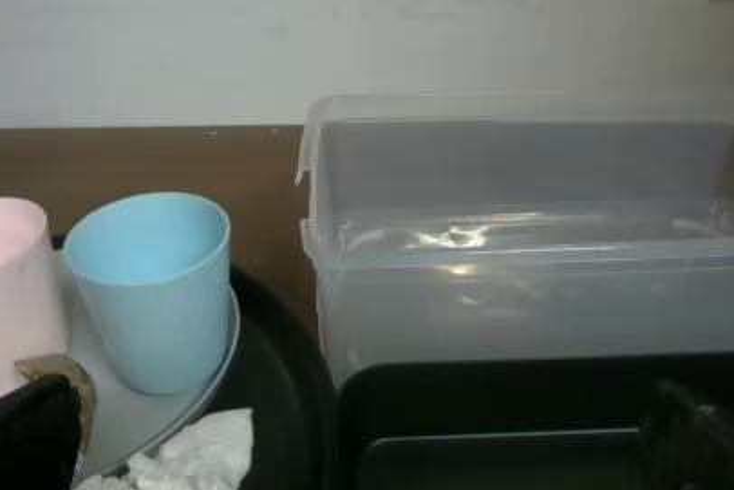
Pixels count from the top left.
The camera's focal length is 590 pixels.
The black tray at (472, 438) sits 28.7 cm from the camera.
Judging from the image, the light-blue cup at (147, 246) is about 10.2 cm long.
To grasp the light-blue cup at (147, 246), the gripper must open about 6.7 cm.
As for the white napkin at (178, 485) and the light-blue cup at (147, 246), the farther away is the light-blue cup.
